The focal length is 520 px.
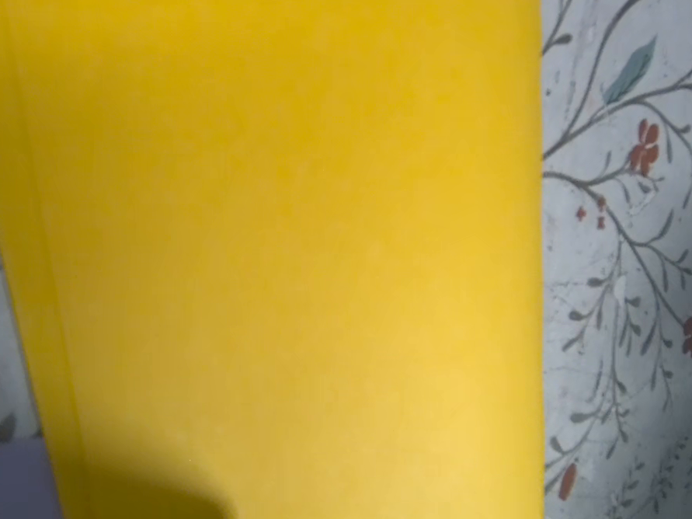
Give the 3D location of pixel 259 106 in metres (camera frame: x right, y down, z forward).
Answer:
(-0.014, -0.023, 0.084)

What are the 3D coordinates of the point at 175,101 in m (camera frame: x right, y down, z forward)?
(-0.026, -0.022, 0.075)

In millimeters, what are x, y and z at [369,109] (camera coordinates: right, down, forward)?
(3, -25, 99)

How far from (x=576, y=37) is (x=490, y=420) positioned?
9.2cm

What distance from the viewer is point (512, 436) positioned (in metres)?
0.148

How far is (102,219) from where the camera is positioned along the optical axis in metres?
0.071

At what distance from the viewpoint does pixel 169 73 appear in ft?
0.242

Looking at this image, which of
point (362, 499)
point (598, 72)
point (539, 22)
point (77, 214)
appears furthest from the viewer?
point (598, 72)

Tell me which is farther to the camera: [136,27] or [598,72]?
[598,72]

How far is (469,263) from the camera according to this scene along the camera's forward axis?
0.126 meters

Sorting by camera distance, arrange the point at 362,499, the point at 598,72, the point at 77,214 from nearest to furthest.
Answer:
the point at 77,214, the point at 362,499, the point at 598,72

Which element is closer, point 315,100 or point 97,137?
point 97,137

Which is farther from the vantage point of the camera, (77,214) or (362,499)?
(362,499)

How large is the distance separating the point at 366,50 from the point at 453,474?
92 millimetres

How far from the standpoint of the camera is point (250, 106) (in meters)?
0.083

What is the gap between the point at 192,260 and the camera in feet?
0.264

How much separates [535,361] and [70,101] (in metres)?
0.128

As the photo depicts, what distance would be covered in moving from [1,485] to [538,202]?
129 mm

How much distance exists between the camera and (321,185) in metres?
0.094

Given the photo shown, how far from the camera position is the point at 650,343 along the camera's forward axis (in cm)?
19.6

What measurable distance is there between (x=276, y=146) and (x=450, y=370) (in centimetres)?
6.6

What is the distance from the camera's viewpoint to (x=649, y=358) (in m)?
0.197
